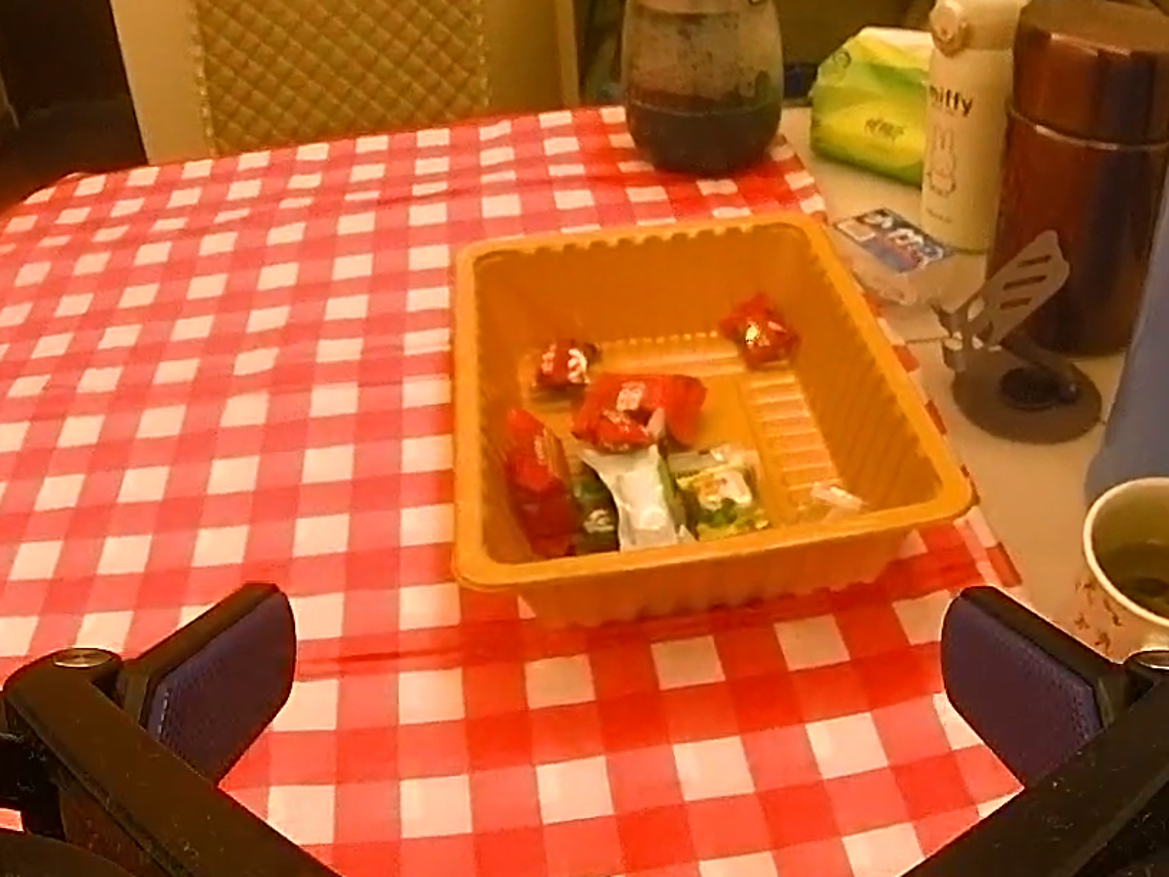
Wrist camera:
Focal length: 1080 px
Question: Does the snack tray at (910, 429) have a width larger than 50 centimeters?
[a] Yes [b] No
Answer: b

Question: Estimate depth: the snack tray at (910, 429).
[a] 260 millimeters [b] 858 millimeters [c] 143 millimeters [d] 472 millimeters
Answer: d

